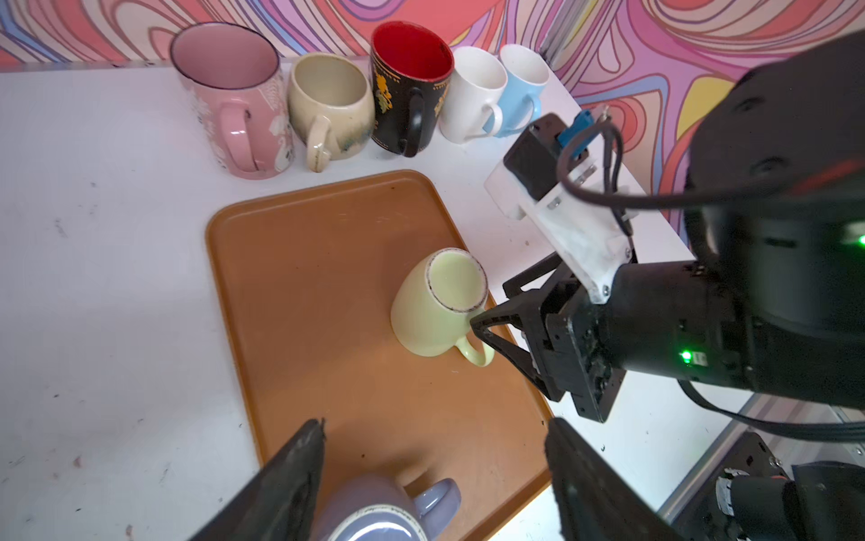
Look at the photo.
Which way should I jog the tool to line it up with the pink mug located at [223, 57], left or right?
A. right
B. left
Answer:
B. left
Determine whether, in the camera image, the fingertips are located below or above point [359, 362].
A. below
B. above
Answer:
A. below
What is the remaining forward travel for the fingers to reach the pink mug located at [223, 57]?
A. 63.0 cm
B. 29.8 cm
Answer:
B. 29.8 cm
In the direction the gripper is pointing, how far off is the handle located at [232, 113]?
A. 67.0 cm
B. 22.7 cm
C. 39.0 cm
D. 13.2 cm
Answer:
B. 22.7 cm
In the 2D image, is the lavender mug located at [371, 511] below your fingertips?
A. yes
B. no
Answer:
A. yes
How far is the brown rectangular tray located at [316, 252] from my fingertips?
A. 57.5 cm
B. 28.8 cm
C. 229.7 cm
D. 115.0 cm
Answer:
B. 28.8 cm
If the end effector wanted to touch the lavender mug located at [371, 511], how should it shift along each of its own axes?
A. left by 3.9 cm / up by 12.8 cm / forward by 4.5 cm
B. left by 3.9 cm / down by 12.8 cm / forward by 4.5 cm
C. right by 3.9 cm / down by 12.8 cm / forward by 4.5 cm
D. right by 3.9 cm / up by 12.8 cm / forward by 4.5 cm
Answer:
B. left by 3.9 cm / down by 12.8 cm / forward by 4.5 cm
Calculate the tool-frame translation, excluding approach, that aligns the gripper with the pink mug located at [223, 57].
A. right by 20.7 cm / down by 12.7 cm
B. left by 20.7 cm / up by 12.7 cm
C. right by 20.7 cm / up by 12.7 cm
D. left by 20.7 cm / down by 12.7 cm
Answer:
B. left by 20.7 cm / up by 12.7 cm
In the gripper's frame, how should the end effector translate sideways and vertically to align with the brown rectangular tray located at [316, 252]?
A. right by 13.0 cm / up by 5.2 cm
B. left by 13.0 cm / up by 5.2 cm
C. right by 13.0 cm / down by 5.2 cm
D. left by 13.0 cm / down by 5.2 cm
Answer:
D. left by 13.0 cm / down by 5.2 cm
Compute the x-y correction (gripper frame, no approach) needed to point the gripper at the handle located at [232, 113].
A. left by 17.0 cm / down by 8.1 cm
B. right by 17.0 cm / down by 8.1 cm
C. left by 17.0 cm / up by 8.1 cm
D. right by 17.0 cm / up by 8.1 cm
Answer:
C. left by 17.0 cm / up by 8.1 cm
